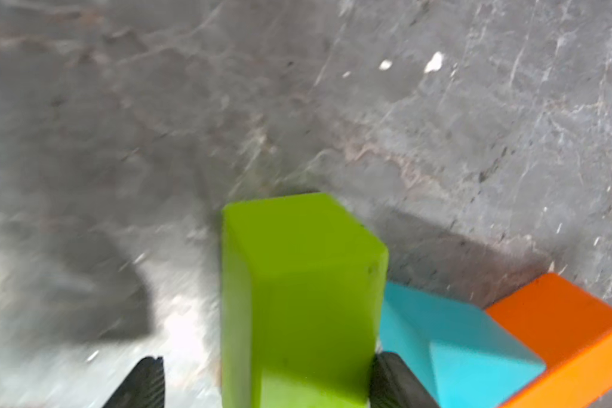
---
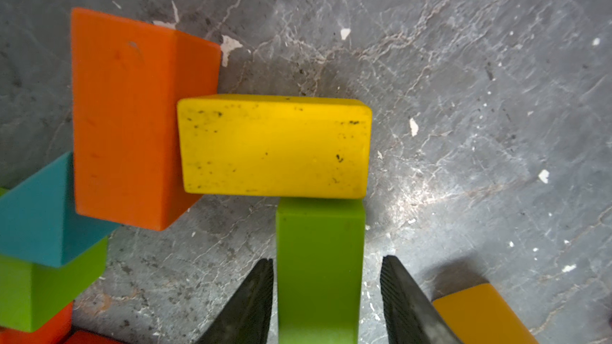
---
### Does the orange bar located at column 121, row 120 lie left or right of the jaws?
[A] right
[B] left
[B]

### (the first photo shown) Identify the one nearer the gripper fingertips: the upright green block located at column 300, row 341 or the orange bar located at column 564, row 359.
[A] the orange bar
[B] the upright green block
[B]

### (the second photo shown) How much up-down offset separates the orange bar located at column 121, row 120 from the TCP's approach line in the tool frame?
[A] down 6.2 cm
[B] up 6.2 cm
[B]

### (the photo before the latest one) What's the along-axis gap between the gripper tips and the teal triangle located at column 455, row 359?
0.8 cm

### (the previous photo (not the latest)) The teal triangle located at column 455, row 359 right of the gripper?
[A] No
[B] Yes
[B]

